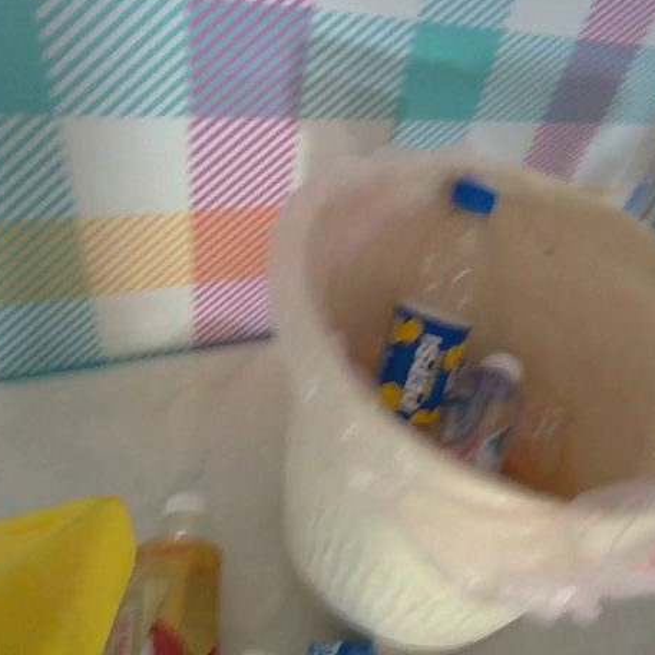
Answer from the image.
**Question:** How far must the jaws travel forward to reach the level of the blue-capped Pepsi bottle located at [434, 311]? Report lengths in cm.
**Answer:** Around 28.0 cm to go.

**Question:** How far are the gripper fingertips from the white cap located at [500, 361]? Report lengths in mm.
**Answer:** That's about 340 mm.

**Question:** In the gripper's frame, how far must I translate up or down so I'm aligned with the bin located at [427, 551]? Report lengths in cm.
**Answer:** In the end effector's frame, the vertical correction needed to align with the bin located at [427, 551] is 12.9 cm down.

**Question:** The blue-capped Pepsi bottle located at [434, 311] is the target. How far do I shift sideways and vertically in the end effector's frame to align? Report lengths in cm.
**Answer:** It's 1.8 cm right and 9.6 cm down in the gripper's frame.

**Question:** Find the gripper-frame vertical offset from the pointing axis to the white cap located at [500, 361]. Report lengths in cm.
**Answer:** The gripper's vertical error to the white cap located at [500, 361], expressed in its own frame, is 14.8 cm down.

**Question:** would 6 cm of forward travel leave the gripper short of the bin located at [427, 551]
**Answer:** yes

